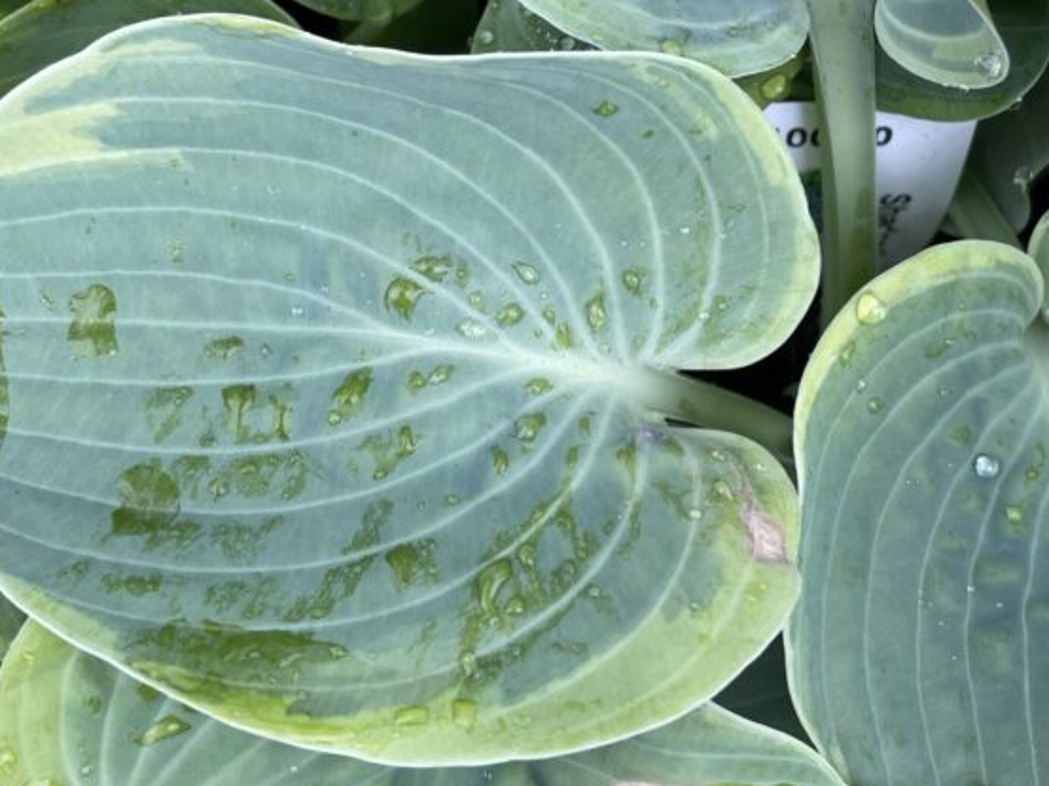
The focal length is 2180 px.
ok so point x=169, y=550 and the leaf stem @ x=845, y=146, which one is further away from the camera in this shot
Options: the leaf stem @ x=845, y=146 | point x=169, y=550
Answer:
the leaf stem @ x=845, y=146
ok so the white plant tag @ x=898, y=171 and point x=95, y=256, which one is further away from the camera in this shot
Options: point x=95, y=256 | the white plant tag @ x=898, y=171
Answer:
the white plant tag @ x=898, y=171
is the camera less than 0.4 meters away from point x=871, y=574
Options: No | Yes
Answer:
Yes
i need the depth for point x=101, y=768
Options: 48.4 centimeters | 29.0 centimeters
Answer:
29.0 centimeters
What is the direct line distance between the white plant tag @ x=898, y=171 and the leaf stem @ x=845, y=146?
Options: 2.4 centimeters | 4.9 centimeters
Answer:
2.4 centimeters
